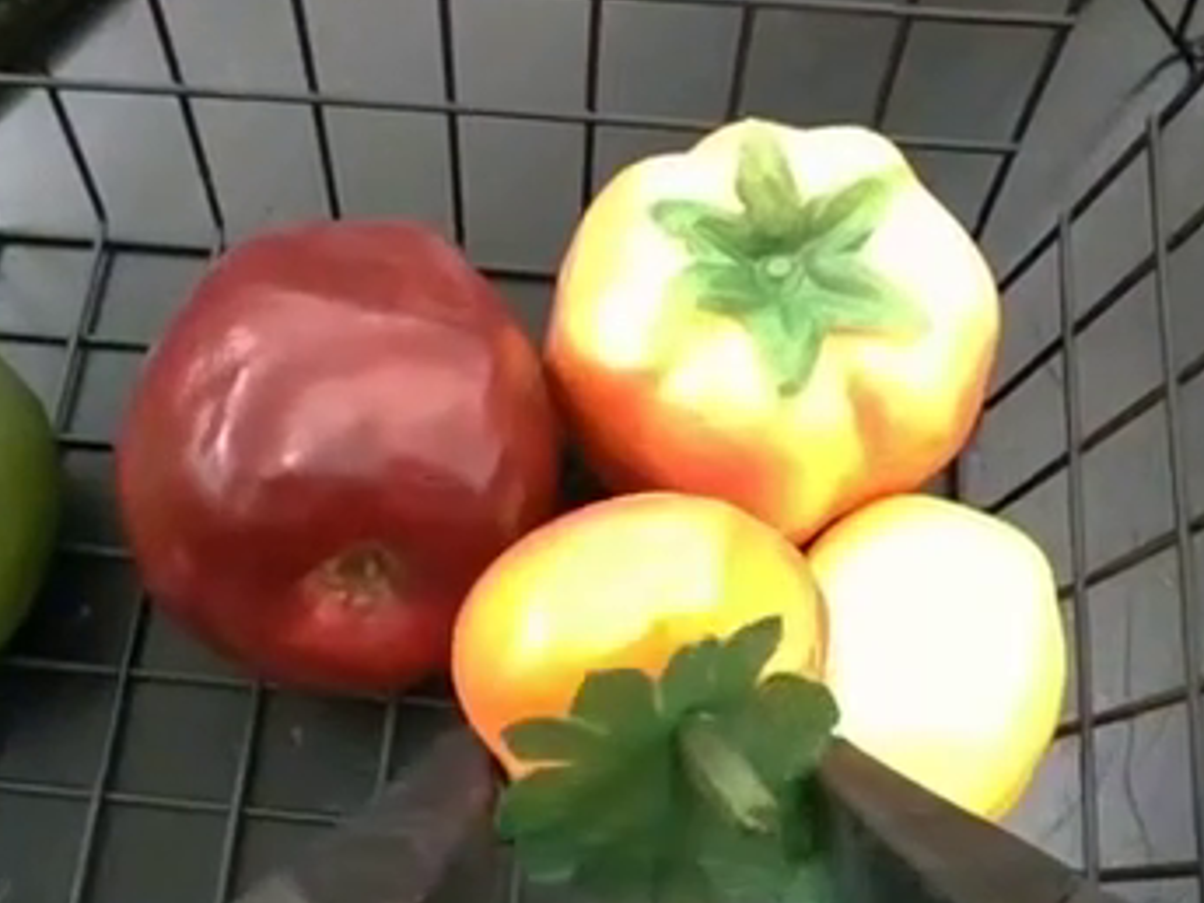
Suppose the yellow-orange pepper seen at x=785, y=274 is dragged straight away from the red apple. Which way does it move in the camera's view, right or left?
right
If the red apple were nudged slightly leftward in the image, would it get farther sideways from the yellow-orange pepper seen at x=785, y=274?
yes
